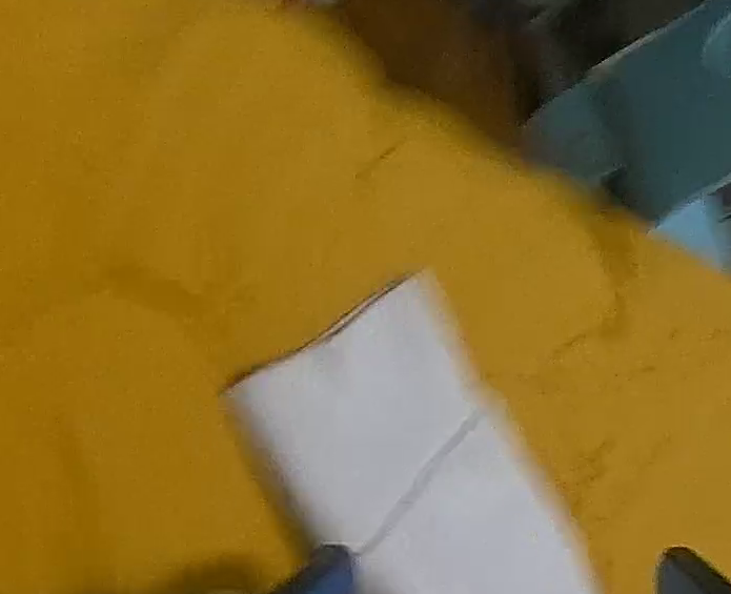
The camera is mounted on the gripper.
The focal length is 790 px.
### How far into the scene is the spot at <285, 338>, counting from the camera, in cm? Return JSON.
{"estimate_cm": 25}

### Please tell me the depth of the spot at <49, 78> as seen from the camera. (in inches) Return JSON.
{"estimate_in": 8}

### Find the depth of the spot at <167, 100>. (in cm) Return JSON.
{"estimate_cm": 24}

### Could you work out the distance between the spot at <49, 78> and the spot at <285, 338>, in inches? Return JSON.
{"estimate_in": 4}

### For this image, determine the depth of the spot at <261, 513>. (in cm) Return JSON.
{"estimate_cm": 22}

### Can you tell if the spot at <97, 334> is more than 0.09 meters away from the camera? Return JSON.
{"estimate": true}

